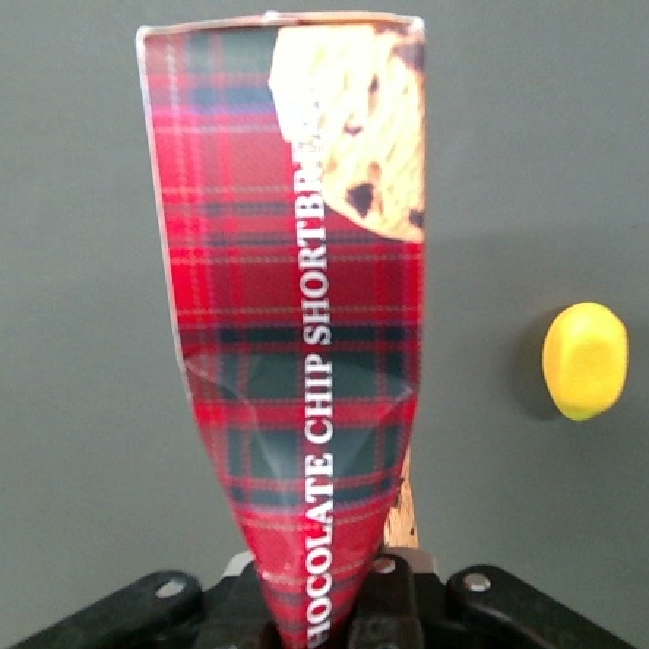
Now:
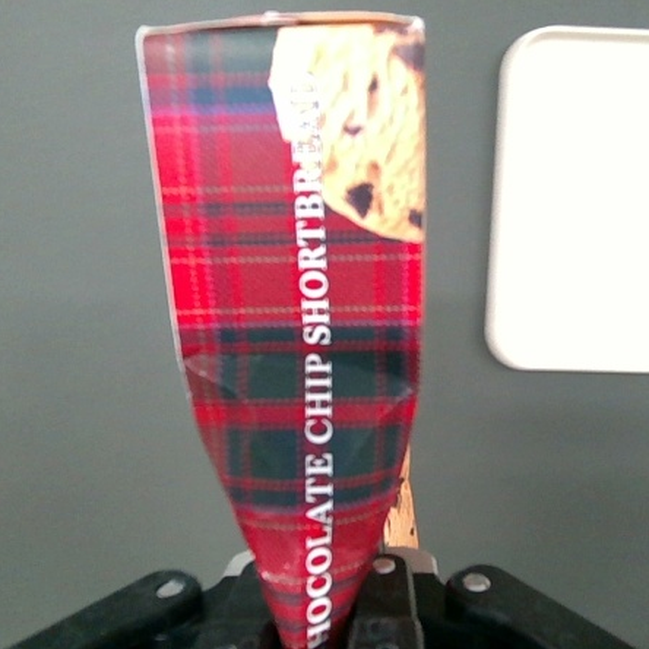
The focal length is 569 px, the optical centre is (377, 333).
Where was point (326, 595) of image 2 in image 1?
moved
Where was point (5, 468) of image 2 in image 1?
[184, 460]
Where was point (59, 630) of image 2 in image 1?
on the gripper
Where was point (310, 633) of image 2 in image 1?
moved
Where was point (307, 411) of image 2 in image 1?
moved
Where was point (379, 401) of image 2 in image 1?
moved
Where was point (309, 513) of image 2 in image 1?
moved
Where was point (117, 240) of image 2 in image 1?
hidden
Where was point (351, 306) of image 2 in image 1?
moved
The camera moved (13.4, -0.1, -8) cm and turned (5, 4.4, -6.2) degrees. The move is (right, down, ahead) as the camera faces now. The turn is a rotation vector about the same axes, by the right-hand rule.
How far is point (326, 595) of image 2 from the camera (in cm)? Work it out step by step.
In image 1: it moved, so can't triangulate
Depth by eye ≈ 9.7 cm
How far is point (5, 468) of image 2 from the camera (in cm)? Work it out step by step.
In image 1: (184, 460)
Lens distortion: small
Corrected for the turn = (184, 460) rotated by (-5, -4.4, 6.2) degrees = (113, 493)
Disparity in x = 113 − 5 = 108 px
Pixels from centre = 113 − 377 = -264 px
Depth = (focal length × move right − pixels from centre × move ahead) ÷ disparity = (569 × 13.4 − (-264) × (-8)) ÷ 108 = (7624.6 − 2112) ÷ 108 = 5512.6 ÷ 108 = 51.0 cm
